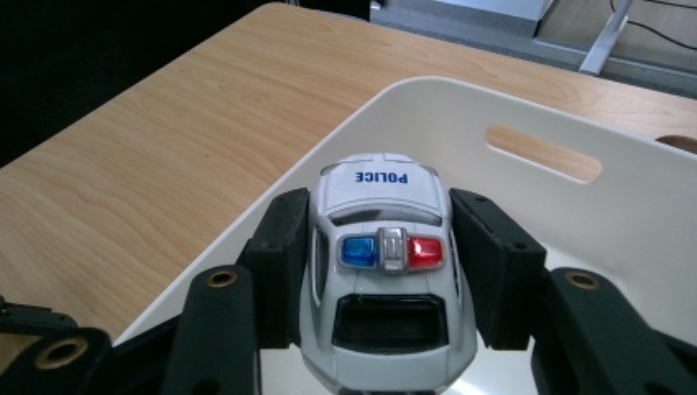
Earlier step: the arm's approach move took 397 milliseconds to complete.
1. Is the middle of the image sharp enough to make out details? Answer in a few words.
Yes, reasonably sharp.
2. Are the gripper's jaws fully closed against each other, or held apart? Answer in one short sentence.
The gripper's jaws are held apart, not fully closed against each other.
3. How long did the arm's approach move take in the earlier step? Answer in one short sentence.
The approach move took 397 milliseconds.
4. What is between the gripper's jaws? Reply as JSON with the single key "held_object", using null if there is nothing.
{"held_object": "white toy police car"}
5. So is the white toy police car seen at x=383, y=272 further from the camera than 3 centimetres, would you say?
Yes
